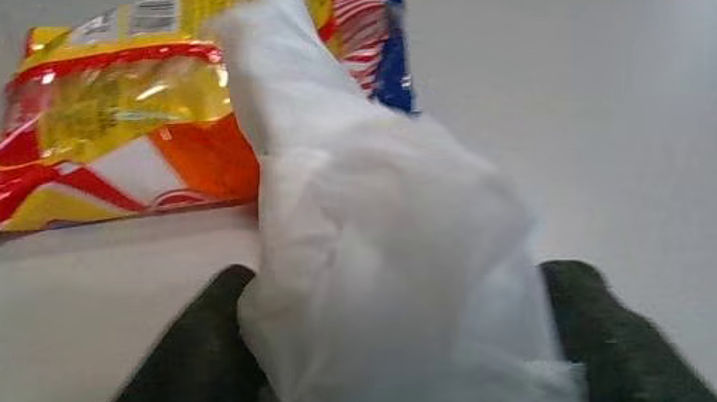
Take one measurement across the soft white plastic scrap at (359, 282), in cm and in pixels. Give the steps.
True size ~ 3.8 cm
Endpoints: (244, 289), (540, 273)
Size in pixels = sqrt((540 - 244)**2 + (289 - 273)**2) = 296 px
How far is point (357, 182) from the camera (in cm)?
7.4
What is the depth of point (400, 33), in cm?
14.7
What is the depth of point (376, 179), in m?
0.073
